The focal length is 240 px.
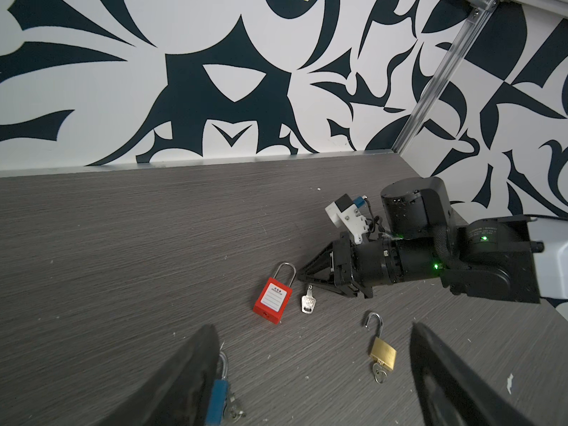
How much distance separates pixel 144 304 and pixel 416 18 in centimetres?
75.0

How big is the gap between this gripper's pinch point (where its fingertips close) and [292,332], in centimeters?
26.5

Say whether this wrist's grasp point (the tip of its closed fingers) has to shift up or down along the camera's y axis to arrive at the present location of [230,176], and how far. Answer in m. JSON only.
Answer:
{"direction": "up", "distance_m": 0.119}

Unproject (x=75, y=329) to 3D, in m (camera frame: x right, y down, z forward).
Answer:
(-0.227, 0.119, 0.298)

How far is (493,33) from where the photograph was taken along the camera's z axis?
53.3cm

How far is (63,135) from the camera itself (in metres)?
0.431

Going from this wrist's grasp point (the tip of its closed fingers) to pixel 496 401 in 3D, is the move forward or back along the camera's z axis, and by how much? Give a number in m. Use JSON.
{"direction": "back", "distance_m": 0.040}

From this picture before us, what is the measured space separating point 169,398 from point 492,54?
85.9cm

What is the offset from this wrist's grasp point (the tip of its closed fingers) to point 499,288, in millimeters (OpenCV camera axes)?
(199, 22, 116)

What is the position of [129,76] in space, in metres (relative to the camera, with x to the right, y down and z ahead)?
(-0.244, -0.205, 0.404)

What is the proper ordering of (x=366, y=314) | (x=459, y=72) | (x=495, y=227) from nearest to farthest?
(x=495, y=227) → (x=366, y=314) → (x=459, y=72)

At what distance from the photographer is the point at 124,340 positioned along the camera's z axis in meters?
0.299

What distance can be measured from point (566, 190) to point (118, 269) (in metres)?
0.871

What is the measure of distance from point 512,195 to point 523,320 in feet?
0.971

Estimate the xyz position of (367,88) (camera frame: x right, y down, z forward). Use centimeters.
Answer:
(22.7, -31.2, 60.7)

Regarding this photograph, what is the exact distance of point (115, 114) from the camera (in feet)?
1.431

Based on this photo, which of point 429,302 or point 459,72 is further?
point 459,72

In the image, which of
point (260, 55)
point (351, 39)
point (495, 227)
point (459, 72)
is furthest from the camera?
point (459, 72)

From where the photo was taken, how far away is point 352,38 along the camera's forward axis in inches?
19.49

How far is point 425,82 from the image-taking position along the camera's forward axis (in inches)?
26.38

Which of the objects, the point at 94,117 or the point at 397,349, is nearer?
the point at 397,349

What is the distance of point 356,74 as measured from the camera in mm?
564

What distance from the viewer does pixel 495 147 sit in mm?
571

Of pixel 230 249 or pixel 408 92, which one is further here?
pixel 408 92

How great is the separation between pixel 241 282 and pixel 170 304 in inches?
3.68

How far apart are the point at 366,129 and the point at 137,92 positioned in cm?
57.9

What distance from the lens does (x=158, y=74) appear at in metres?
0.416
